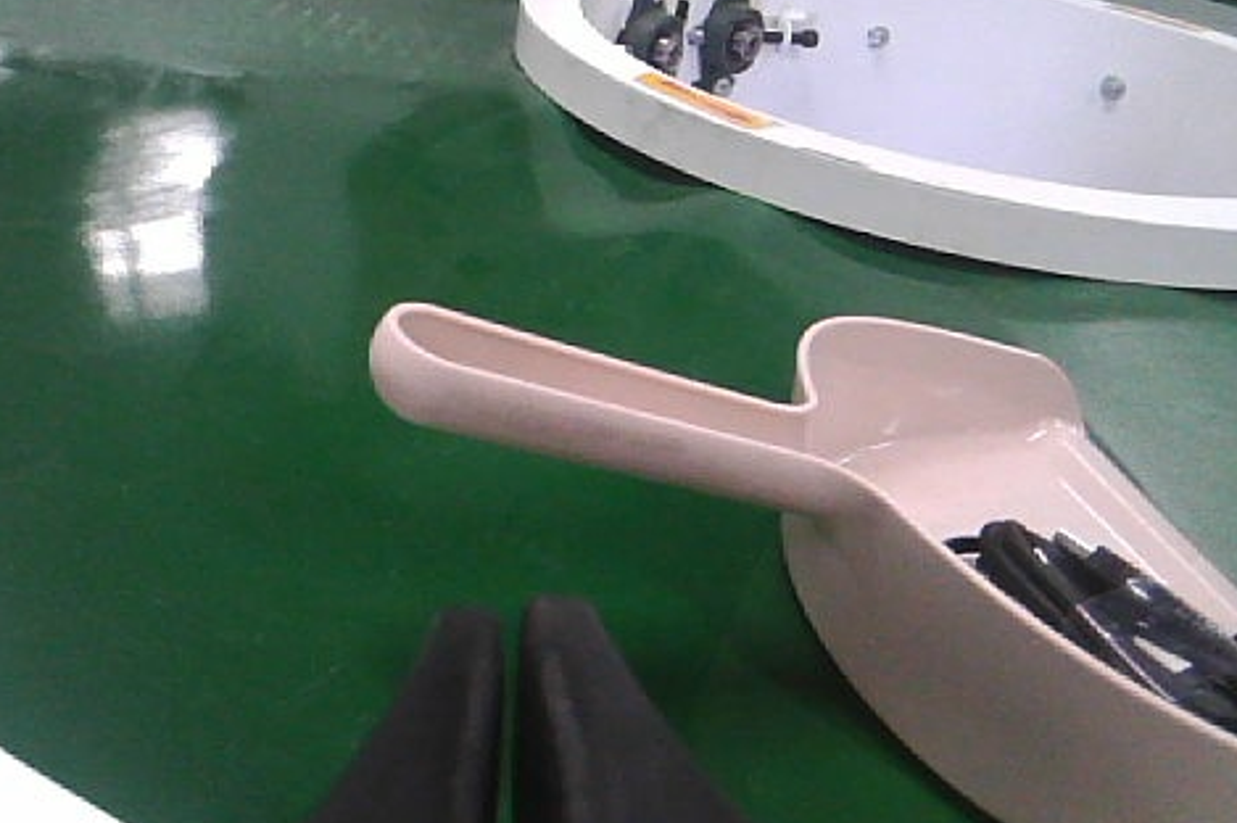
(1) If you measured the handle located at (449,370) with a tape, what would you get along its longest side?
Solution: 11.6 centimeters
